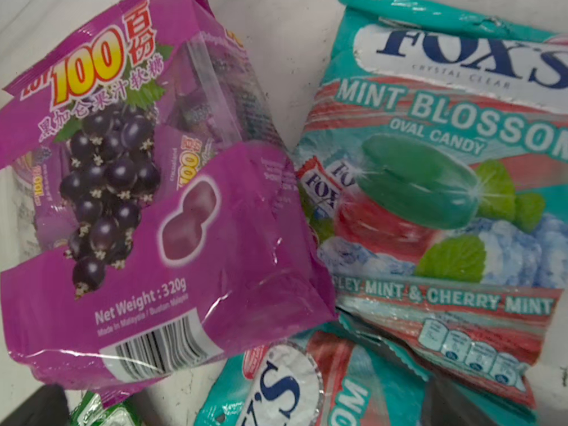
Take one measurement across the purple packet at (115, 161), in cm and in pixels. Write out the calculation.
Real size ~ 16.8 cm
Edge pixels: (70, 36), (189, 366)
Apparent size = sqrt((189 - 70)**2 + (366 - 36)**2) = 351 px
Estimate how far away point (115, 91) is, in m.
0.184
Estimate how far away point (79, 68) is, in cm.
19.1
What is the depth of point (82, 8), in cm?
28.9
